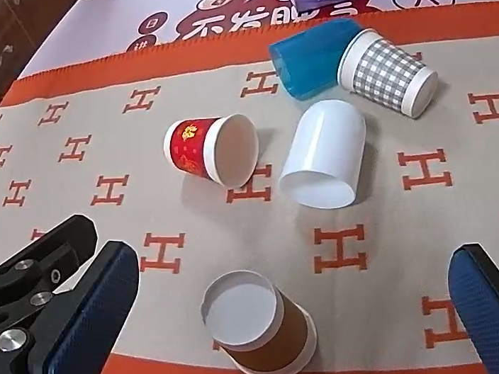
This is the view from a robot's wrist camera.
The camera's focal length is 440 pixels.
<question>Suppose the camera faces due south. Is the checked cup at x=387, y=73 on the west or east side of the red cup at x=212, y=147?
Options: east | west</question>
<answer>west</answer>
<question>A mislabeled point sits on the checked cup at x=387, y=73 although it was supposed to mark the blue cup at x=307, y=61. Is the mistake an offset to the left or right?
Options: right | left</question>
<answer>right</answer>
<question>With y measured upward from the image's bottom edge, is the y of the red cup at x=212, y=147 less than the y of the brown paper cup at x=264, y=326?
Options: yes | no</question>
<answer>no</answer>
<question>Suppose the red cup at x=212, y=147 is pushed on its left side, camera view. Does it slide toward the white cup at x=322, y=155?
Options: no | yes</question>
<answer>yes</answer>
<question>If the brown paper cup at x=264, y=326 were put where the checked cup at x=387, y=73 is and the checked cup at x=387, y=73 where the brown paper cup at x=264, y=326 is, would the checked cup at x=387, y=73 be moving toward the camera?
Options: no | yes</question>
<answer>yes</answer>
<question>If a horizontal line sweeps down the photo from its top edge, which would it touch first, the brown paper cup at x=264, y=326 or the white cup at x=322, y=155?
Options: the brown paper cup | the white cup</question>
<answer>the white cup</answer>
